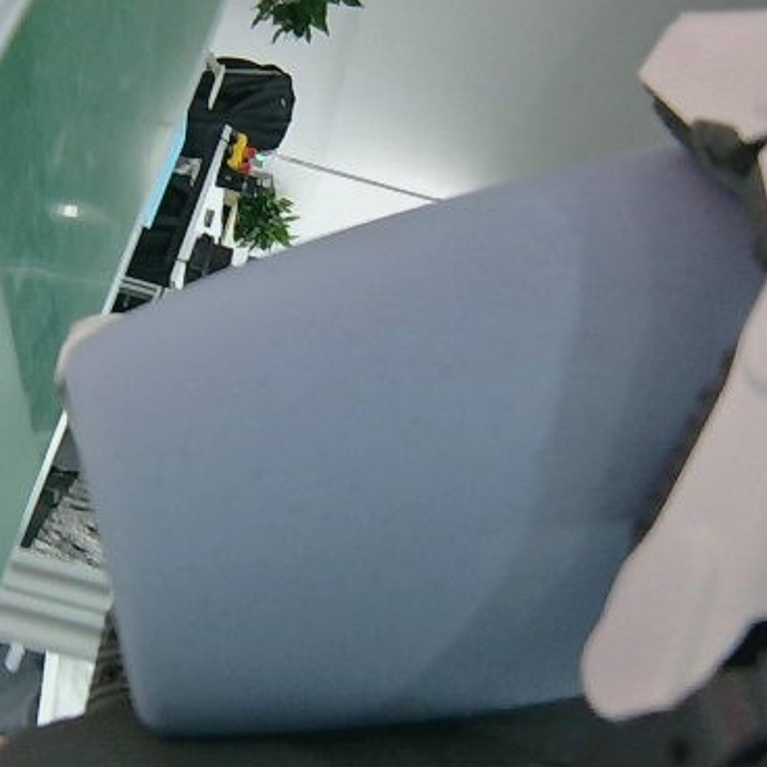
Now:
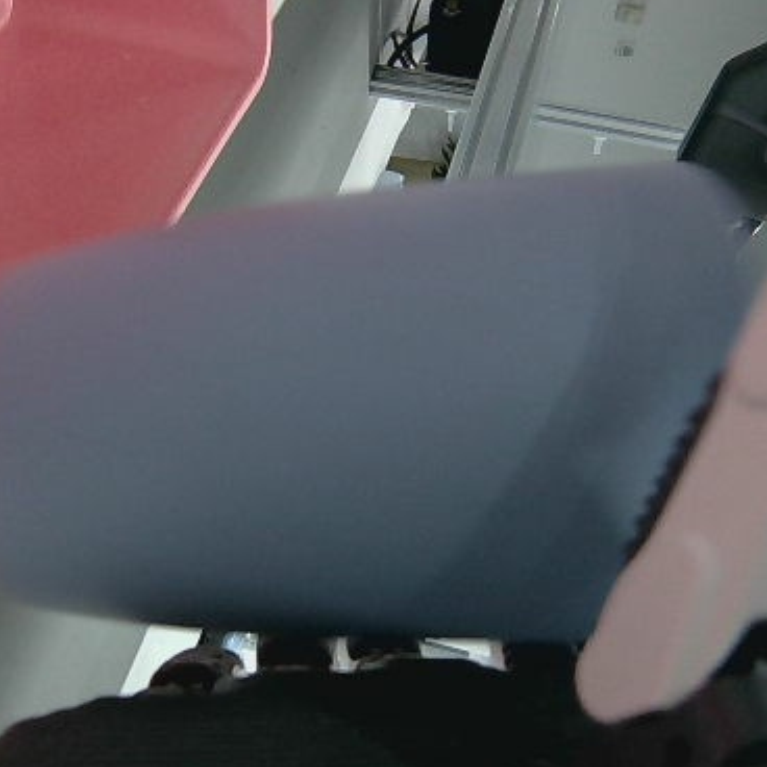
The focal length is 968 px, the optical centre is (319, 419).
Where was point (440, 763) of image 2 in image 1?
on the gripper
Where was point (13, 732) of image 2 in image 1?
on the gripper
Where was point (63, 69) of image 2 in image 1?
out of view
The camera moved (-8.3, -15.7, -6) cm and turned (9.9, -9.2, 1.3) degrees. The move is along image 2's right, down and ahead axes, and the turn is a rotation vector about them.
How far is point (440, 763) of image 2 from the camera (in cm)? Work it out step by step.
Match in image 1: it moves with the camera, so can't triangulate
Depth: about 9.3 cm
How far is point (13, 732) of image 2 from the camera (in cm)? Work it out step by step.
Match in image 1: it moves with the camera, so can't triangulate
Depth: about 10.1 cm
